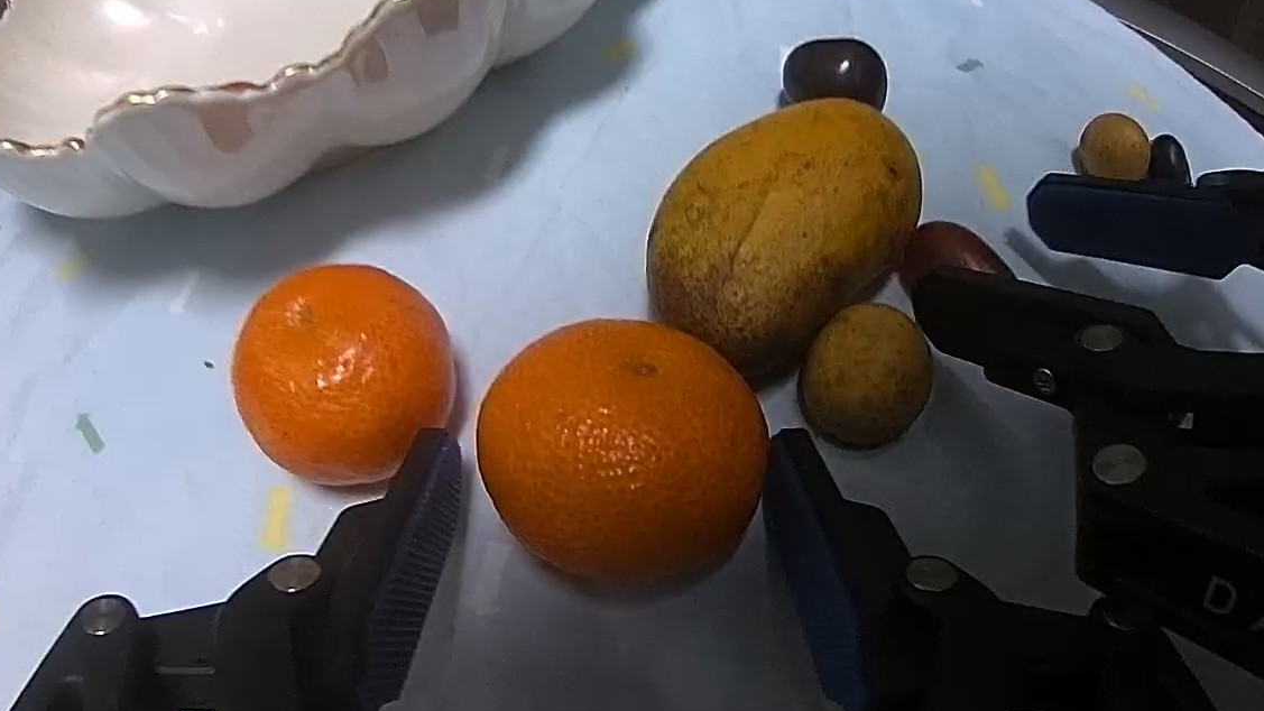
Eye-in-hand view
(1) Seen from the camera, which direction should I sweep my arm to get from the dark cherry at (821,68) over to the large orange mandarin at (621,448): left or right?
Solution: left
(2) A sideways reach starts at the large orange mandarin at (621,448) and ends at the dark cherry at (821,68). Which image direction is that, left or right?
Solution: right
